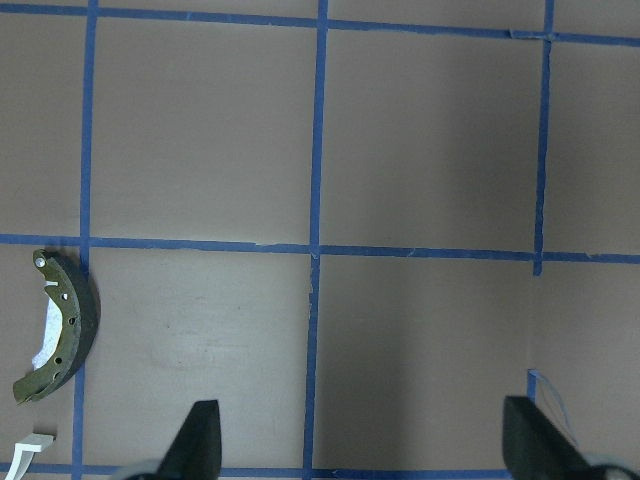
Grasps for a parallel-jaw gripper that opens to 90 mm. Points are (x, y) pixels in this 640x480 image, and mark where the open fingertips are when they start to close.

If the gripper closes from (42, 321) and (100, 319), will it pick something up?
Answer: Yes

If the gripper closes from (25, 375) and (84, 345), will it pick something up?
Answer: No

